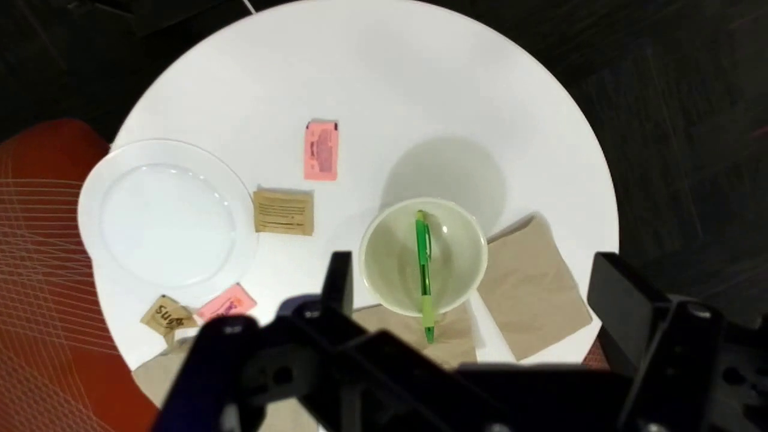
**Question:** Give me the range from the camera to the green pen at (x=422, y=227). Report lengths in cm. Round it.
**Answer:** approx. 48 cm

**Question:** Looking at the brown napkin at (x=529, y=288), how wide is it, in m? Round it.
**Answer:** approx. 0.11 m

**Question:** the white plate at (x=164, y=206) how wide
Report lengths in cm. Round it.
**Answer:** approx. 19 cm

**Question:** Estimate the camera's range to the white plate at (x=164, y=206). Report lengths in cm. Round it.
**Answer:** approx. 47 cm

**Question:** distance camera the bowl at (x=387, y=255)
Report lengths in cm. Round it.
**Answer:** approx. 49 cm

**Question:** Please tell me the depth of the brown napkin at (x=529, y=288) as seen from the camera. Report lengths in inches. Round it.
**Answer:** approx. 21 in

